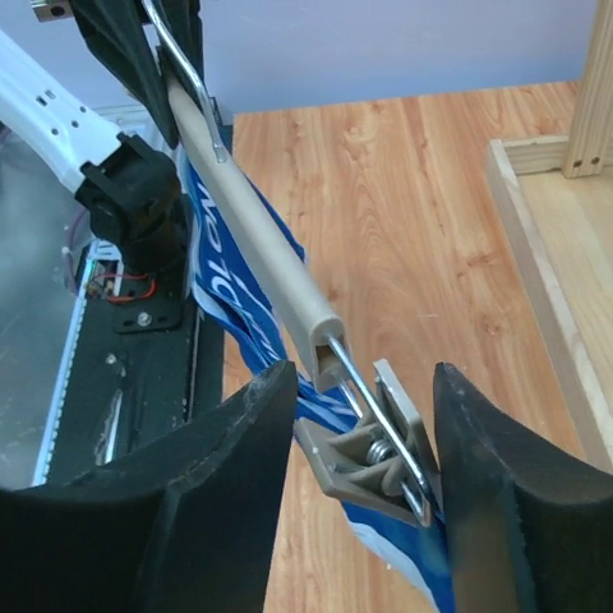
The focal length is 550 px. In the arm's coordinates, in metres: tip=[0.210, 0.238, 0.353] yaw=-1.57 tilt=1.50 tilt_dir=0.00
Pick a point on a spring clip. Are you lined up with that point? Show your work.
Spring clip: pixel (374, 456)
Going straight down, the gripper lands at: (376, 588)
Gap right in the image ≈ 0.003 m
Gap up in the image ≈ -0.026 m (measured parallel to the ground, though from here the point appears above the landing spot)
Image right, in the arm's axes = (cos(yaw), sin(yaw)) = (cos(-1.57), sin(-1.57)) = (0.001, -1.000)
Image up, in the arm's axes = (-sin(yaw), cos(yaw)) = (1.000, 0.001)
Move = gap right × image right + gap up × image up = 0.003 × (0.001, -1.000) + (-0.026) × (1.000, 0.001) = (-0.026, -0.003) m
Target = tip + move = (0.210, 0.238) + (-0.026, -0.003) = (0.184, 0.235) m
Distance to move = √((-0.026)² + (-0.003)²) = 0.026 m
Lined up (within 0.02 m)? 0.026 ≥ 0.02, so no
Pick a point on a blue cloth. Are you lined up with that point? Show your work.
Blue cloth: pixel (234, 300)
Going straight down, the gripper lands at: (376, 588)
Gap right in the image ≈ -0.061 m
Gap up in the image ≈ 0.071 m
Image right, in the arm's axes = (cos(yaw), sin(yaw)) = (cos(-1.57), sin(-1.57)) = (0.001, -1.000)
Image up, in the arm's axes = (-sin(yaw), cos(yaw)) = (1.000, 0.001)
Move = gap right × image right + gap up × image up = -0.061 × (0.001, -1.000) + 0.071 × (1.000, 0.001) = (0.071, 0.061) m
Target = tip + move = (0.210, 0.238) + (0.071, 0.061) = (0.281, 0.299) m
Distance to move = √(0.071² + 0.061²) = 0.094 m
Lined up (within 0.02 m)? 0.094 ≥ 0.02, so no
